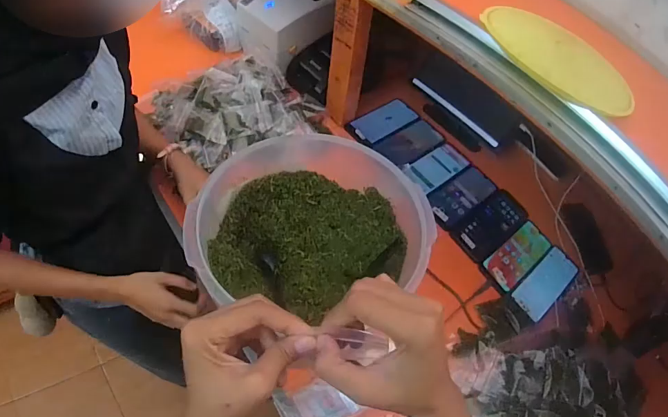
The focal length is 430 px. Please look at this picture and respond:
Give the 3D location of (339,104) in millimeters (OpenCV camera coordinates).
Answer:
(13, -203, 822)

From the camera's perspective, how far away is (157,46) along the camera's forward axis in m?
1.326

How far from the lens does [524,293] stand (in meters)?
0.666

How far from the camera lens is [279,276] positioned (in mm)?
485

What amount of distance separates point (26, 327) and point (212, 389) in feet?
2.199

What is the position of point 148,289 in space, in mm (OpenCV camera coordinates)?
(-257, 119, 554)

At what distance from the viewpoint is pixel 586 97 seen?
455 millimetres

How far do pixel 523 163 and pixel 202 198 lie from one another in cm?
69.5

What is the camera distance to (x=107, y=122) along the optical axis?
1.610 ft

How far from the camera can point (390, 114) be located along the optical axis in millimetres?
897

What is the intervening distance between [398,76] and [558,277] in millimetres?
543

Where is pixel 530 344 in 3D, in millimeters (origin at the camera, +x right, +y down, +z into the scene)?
(319, 215, 598)

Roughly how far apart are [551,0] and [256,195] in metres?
1.565

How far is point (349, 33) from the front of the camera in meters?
0.693

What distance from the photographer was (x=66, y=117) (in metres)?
0.426

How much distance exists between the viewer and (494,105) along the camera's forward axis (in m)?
0.890
